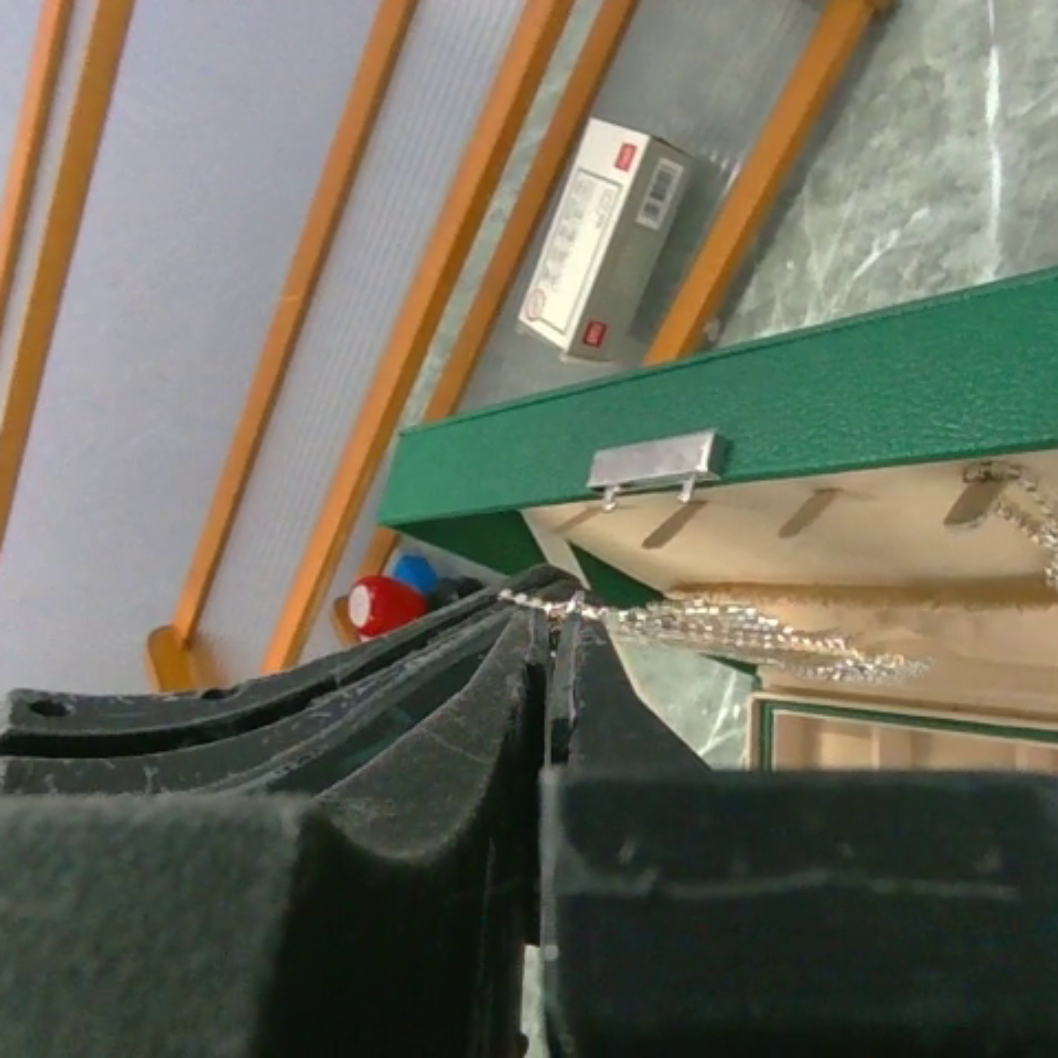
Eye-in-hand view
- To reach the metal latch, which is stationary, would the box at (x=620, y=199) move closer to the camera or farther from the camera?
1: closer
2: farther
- 1
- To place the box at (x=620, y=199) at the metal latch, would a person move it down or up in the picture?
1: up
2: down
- 2
